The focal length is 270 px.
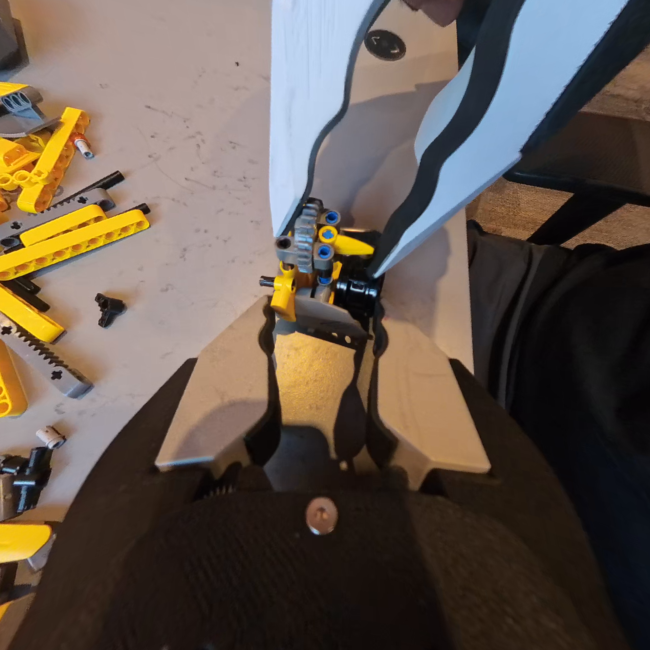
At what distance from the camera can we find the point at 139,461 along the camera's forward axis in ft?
0.204

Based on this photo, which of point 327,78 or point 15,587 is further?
point 15,587

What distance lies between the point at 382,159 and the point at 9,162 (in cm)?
21.4

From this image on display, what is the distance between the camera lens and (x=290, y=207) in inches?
3.82

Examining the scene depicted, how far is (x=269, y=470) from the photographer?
5.20 inches

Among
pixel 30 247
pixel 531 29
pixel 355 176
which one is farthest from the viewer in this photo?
pixel 355 176

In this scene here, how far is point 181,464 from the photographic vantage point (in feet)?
0.202

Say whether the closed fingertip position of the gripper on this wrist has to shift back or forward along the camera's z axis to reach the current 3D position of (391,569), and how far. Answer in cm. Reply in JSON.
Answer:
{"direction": "back", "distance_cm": 10.9}

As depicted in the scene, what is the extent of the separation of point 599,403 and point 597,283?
109 millimetres

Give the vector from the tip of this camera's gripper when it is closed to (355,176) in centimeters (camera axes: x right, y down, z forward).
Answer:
(2.1, -8.6, 3.2)

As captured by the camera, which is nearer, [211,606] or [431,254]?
[211,606]

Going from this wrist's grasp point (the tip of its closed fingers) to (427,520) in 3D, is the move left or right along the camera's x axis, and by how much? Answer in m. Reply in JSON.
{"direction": "right", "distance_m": 0.019}

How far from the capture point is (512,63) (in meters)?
0.071

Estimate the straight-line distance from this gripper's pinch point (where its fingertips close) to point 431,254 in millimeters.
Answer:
80

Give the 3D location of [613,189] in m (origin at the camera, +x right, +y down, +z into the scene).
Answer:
(0.282, -0.132, 0.267)

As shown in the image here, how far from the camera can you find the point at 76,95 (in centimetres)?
17.2

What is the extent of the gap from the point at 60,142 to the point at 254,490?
0.707 ft

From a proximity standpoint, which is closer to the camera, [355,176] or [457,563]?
[457,563]

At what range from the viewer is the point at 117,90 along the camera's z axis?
0.177 metres

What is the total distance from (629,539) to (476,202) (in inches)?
45.80

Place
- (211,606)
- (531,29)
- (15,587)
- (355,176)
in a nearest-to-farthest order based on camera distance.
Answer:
(211,606) < (531,29) < (15,587) < (355,176)

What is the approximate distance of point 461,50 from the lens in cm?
56.9

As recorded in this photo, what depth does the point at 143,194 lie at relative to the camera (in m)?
0.161

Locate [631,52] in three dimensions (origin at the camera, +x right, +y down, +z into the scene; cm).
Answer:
(7.8, -6.9, 6.9)

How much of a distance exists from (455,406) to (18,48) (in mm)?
322

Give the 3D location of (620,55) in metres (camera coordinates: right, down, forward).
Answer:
(0.075, -0.069, 0.070)
